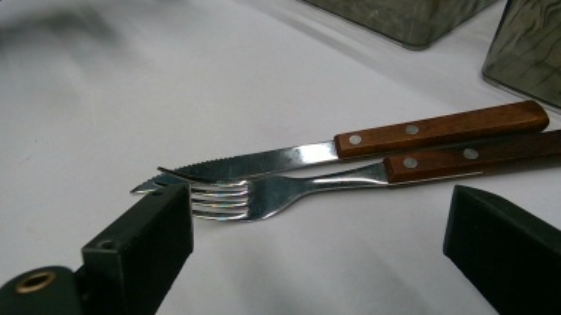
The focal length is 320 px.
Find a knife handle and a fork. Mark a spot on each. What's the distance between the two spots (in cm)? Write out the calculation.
Knife handle: at (513, 118), depth ~ 14.3 cm
Fork: at (241, 200), depth ~ 15.1 cm
Gap across the image ~ 13.0 cm
Depth gap = 15.1 - 14.3 = 0.8 cm
Straight-line distance = sqrt(gap across the image**2 + depth gap**2) = sqrt(13.0**2 + 0.8**2) = 13.0 cm
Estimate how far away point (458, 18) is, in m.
0.208
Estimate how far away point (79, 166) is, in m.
0.183
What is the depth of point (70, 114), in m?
0.217
